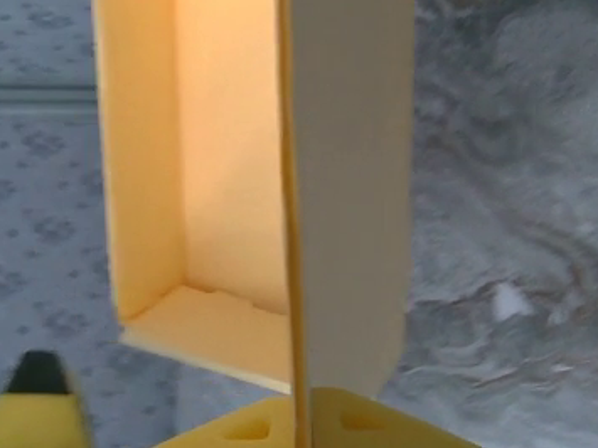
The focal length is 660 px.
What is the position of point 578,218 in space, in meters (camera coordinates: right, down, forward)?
(0.118, -0.003, 0.277)

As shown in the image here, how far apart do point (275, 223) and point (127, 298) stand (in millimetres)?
65

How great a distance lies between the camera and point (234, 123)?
0.823 feet

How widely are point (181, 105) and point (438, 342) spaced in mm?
193

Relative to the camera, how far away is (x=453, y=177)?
0.337m

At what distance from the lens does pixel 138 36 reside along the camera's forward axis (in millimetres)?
237

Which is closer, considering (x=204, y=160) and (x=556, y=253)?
(x=204, y=160)

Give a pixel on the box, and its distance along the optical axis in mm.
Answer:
(191, 145), 263 mm

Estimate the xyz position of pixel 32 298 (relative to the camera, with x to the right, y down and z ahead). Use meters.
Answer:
(-0.307, 0.086, 0.762)

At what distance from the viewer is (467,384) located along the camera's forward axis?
0.344m

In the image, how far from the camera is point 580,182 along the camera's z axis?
0.274 m

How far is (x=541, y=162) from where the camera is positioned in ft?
0.951

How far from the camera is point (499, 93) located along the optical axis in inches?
12.05

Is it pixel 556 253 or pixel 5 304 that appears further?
pixel 5 304

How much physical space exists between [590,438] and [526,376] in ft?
0.124

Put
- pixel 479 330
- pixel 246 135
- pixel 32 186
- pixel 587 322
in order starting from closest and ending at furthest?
pixel 246 135
pixel 587 322
pixel 479 330
pixel 32 186

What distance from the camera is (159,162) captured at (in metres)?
0.257

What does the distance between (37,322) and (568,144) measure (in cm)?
65.0
